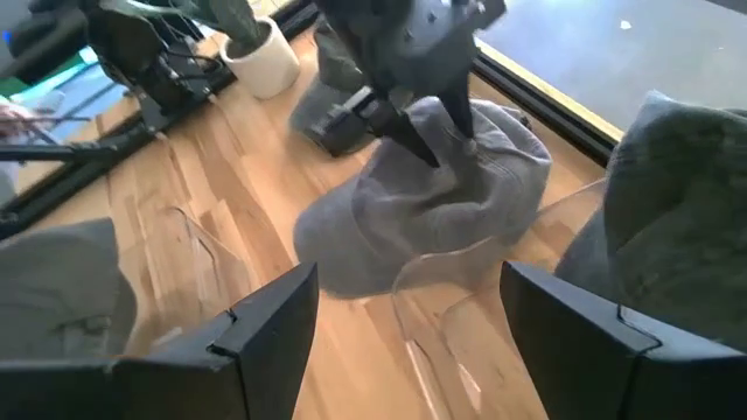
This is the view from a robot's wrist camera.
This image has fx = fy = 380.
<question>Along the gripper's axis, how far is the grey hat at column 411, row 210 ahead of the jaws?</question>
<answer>about 23.4 centimeters</answer>
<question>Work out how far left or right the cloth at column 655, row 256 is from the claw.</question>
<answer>right 14.3 centimeters</answer>
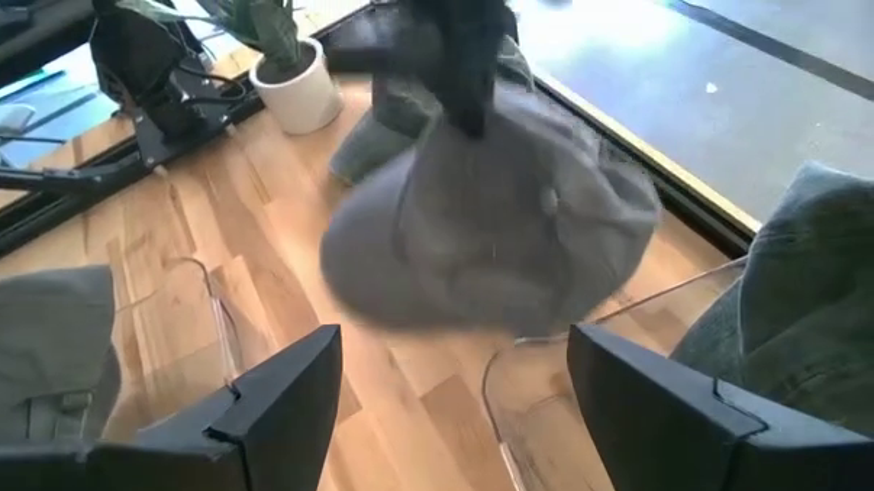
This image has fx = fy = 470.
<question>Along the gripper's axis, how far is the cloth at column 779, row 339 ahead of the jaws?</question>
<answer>about 11.2 centimeters</answer>
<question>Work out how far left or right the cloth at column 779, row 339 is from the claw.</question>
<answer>right 17.3 centimeters</answer>
